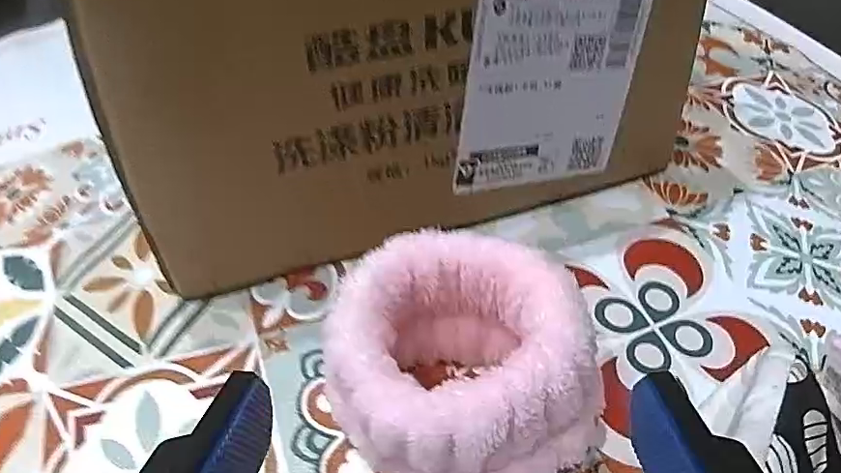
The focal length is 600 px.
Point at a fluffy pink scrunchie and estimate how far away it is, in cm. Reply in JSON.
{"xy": [465, 299], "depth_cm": 16.7}
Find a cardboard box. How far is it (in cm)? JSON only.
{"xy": [272, 6], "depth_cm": 15.5}
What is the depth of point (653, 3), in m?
0.205
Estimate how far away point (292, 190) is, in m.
0.198
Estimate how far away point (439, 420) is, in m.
0.129
